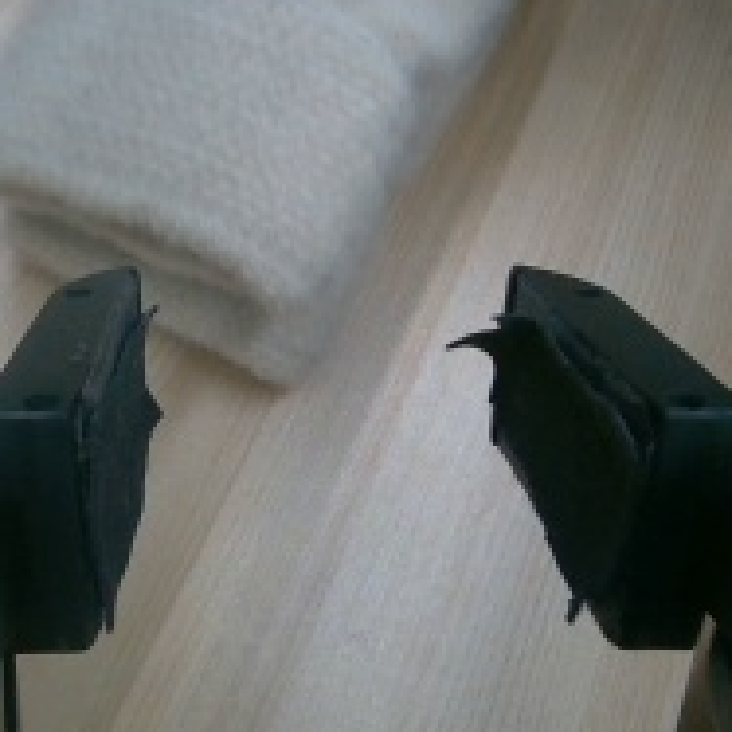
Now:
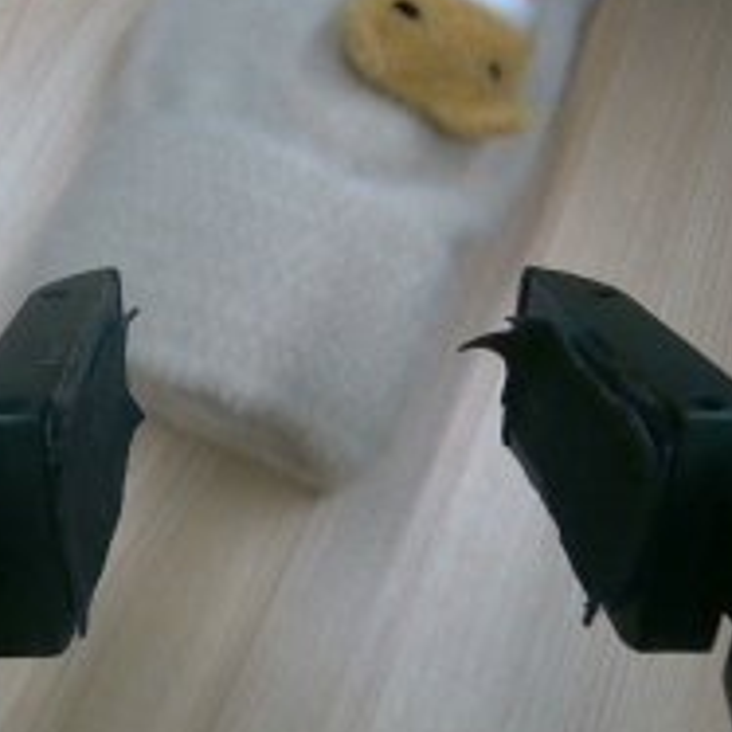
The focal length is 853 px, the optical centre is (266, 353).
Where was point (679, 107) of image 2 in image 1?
[631, 49]
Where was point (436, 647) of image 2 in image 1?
[385, 540]
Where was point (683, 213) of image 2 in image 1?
[631, 148]
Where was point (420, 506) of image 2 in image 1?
[374, 409]
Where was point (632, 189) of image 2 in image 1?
[584, 123]
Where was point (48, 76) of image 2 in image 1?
out of view
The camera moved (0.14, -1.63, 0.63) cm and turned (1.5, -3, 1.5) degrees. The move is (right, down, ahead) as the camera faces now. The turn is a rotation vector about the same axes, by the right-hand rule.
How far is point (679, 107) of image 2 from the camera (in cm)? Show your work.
Same point in image 1: (631, 49)
Lens distortion: small
With the camera's turn undone = (631, 49) rotated by (-1.5, 3, -1.5) degrees = (673, 57)
Disparity in y = 57 - 107 = -50 px
Pixels from centre = 57 - 353 = -296 px
Depth = (focal length × move down - pixels from centre × move ahead) / disparity = (853 × (-1.63) - (-296) × 0.63) / (-50) = (-1390.39 - (-186.48)) / (-50) = -1203.91 / (-50) = 24.1 cm
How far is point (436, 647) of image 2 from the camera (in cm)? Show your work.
Same point in image 1: (385, 540)
Lens distortion: small
With the camera's turn undone = (385, 540) rotated by (-1.5, 3, -1.5) degrees = (437, 562)
Disparity in y = 562 - 647 = -85 px
Pixels from centre = 562 - 353 = 209 px
Depth = (focal length × move down - pixels from centre × move ahead) / disparity = (853 × (-1.63) - 209 × 0.63) / (-85) = (-1390.39 - 131.67) / (-85) = -1522.06 / (-85) = 17.9 cm
